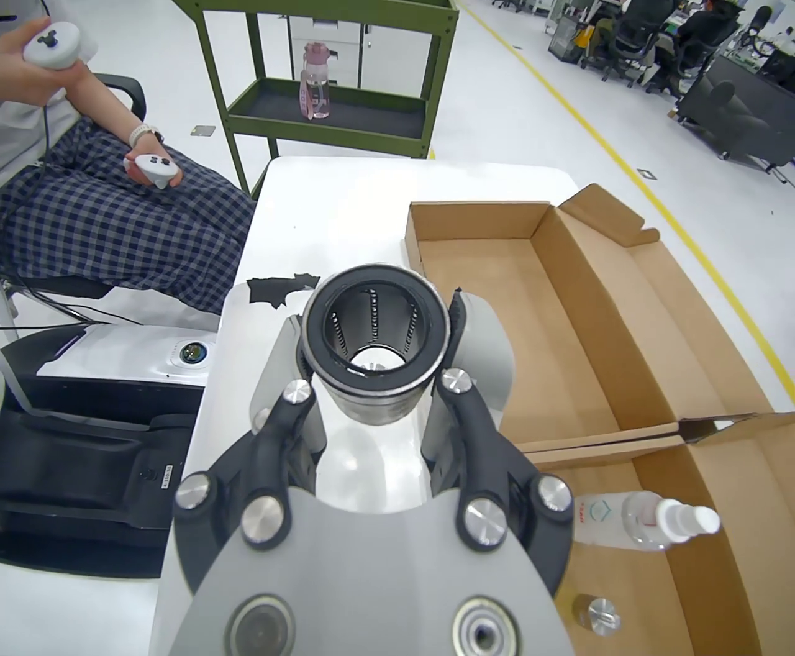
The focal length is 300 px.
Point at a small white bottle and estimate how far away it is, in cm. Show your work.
Pixel: (641, 520)
Edges: (646, 550), (648, 491)
Apparent span = √((648 − 646)² + (550 − 491)²) = 59 px
Real span ≈ 3.8 cm
Depth = focal length × real span ÷ apparent span = 300 × 3.8 ÷ 59 = 19.3 cm
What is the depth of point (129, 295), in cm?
97.4
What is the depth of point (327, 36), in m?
1.506
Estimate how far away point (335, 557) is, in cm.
5.2
